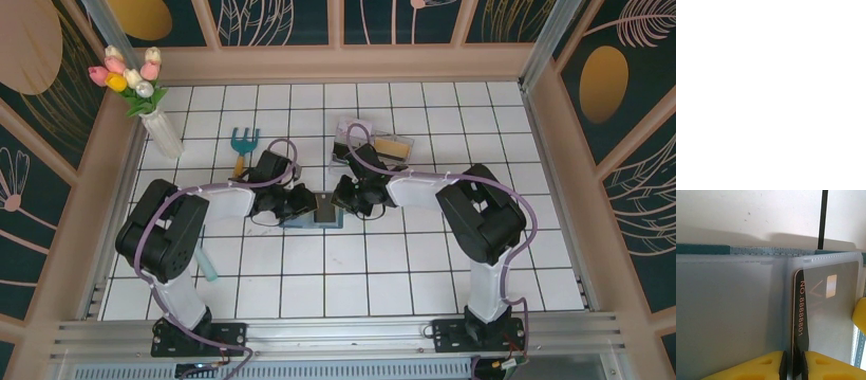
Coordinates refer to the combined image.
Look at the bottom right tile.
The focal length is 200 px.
Compare the spot at pixel x=683, y=220 with the spot at pixel x=828, y=236: which one is closer to the camera?
spot at pixel x=683, y=220

Compare the spot at pixel x=719, y=210 with the card @ x=828, y=310: which one is closer to the camera?
spot at pixel x=719, y=210

Compare the spot at pixel x=824, y=377 with the spot at pixel x=811, y=330: which one is closer to the camera?
spot at pixel x=824, y=377

The spot at pixel x=811, y=330 and the spot at pixel x=828, y=236: distance, in centimeters? A rough figure will do. Leave out the unit.
5

Report the depth value at the spot at pixel x=760, y=329. (in centimeters) A rough figure will do. Leave out the unit.
9

Report the depth value at the spot at pixel x=801, y=296. (in centimeters) A rough figure will do. Leave out the unit.
9

Distance of the card @ x=828, y=310 relative to the spot at pixel x=824, y=377, in centimeters? A rough figure will do. Leave out the unit.
5

